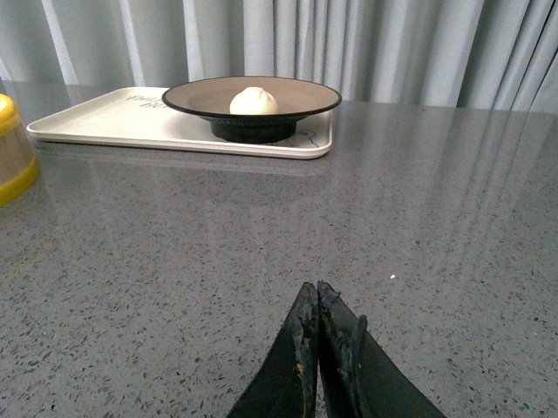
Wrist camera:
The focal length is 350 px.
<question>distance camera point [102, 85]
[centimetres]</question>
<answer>74.0 cm</answer>
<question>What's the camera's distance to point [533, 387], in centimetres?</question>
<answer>15.7 cm</answer>
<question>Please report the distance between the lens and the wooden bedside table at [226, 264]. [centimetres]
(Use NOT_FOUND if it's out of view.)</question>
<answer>NOT_FOUND</answer>
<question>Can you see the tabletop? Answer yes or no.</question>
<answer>yes</answer>
